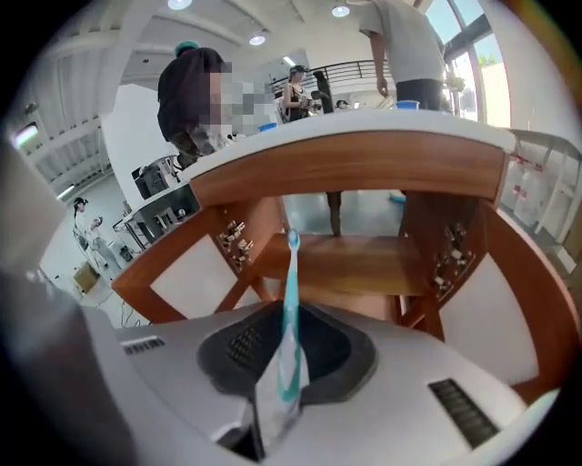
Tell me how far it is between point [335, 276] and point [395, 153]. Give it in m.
about 0.320m
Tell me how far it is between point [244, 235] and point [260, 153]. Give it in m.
about 0.293m
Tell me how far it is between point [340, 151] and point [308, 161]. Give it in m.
about 0.041m
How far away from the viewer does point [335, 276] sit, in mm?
about 363mm
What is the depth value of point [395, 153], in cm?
about 12.0cm
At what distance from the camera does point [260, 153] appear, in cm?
about 17.8cm
